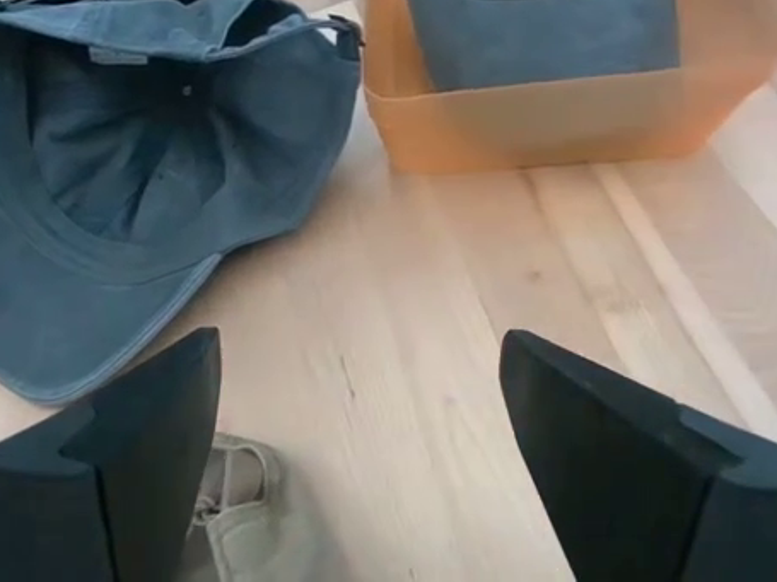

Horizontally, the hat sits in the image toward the left.
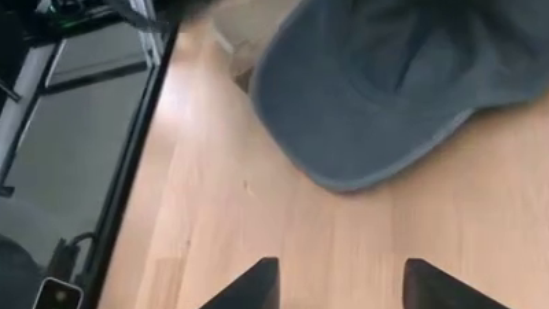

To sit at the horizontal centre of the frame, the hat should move left.
